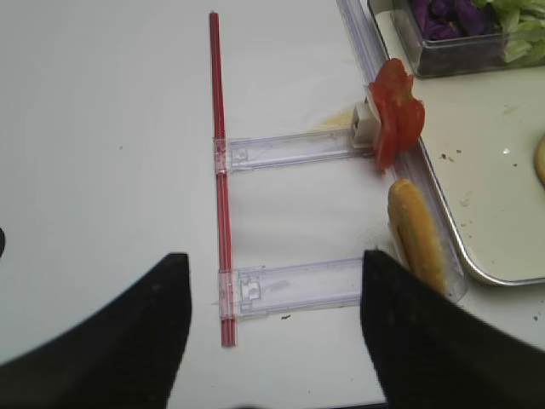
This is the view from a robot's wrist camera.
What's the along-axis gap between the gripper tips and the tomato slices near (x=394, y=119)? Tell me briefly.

The tomato slices near (x=394, y=119): 9.9 in.

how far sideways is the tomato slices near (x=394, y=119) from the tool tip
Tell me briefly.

Roughly 4.2 in right for the tomato slices near (x=394, y=119).

